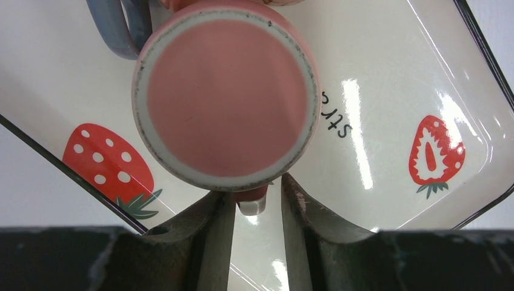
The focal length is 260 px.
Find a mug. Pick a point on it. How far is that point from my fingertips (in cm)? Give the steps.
Where the fingertips would meet: at (257, 179), depth ≈ 14.9 cm
Mug: at (227, 93), depth ≈ 8.8 cm
Forward = object depth - fingertip depth = 8.8 - 14.9 = -6.1 cm
Right of the fingertips ≈ -0.9 cm
Down from the fingertips ≈ -3.6 cm
Distance = √(forward² + right² + down²) = √((-6.1)² + (-0.9)² + (-3.6)²) = 7.1 cm
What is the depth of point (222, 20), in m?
0.082
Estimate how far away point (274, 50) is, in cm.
8.5
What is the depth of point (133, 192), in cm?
19.2
